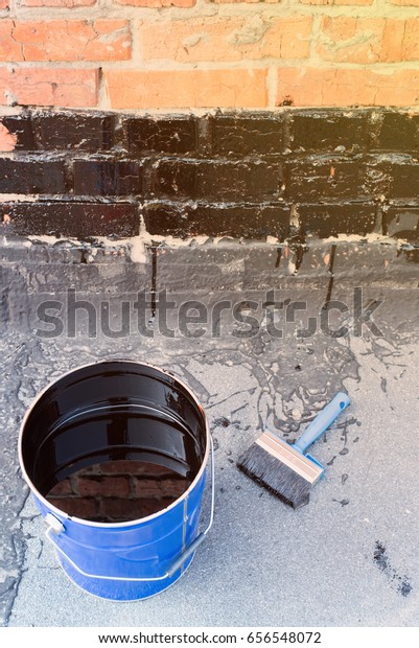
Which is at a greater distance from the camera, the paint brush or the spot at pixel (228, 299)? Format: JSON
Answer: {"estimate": "spot at pixel (228, 299)"}
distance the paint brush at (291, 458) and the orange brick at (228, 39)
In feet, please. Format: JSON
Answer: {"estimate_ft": 2.1}
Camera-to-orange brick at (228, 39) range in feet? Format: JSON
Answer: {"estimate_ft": 4.8}
